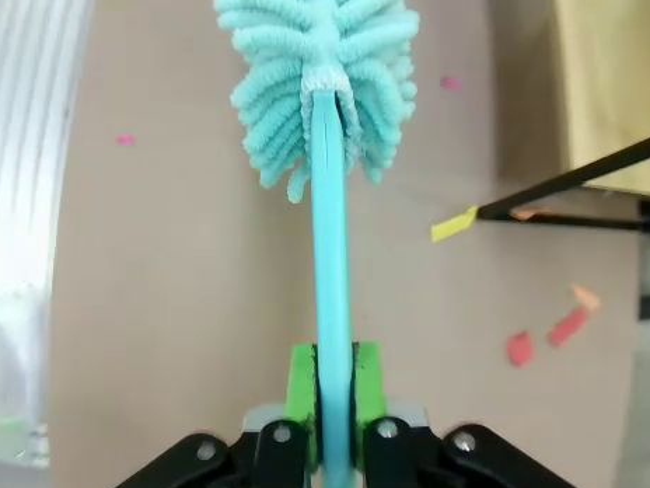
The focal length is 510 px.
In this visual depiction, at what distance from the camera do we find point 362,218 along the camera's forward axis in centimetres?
44.9

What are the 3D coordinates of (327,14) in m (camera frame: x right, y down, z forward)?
(0.001, -0.066, 0.137)

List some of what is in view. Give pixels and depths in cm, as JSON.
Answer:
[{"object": "duster", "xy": [317, 17], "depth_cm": 13.7}]

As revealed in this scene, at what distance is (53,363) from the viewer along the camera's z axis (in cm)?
44.5

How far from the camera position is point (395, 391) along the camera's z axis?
43.8 centimetres

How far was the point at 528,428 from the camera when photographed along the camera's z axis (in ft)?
1.417

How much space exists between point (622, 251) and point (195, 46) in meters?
0.460

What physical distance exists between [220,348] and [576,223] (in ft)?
1.139

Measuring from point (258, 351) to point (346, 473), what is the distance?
0.328 m

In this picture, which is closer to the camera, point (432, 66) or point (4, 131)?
point (432, 66)

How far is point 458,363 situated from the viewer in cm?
43.8

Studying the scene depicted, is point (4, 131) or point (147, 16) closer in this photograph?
point (147, 16)

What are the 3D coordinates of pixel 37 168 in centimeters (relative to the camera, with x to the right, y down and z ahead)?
(-47.5, -12.2, 75.0)

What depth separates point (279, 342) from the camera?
17.48 inches

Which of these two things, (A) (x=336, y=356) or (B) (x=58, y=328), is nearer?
(A) (x=336, y=356)

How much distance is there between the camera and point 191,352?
44.6 centimetres

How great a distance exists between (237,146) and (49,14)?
0.585 m

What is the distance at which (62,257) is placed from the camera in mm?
452
